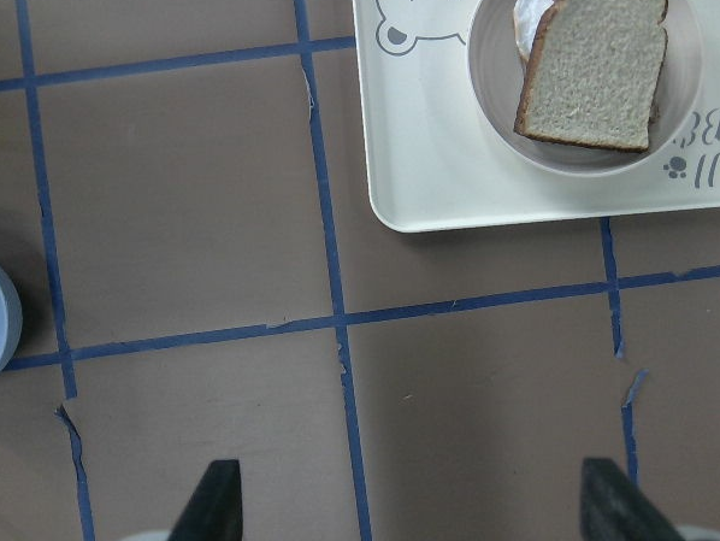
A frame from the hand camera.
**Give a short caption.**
Bread on a white tray over a taped grid

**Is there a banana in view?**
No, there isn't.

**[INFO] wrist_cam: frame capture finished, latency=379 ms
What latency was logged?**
379 ms

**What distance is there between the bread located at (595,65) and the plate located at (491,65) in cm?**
8

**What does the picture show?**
A robot gripper's view of a brown surface marked with a blue tape grid, with sliced bread in a round dish on a white tray at the top right.

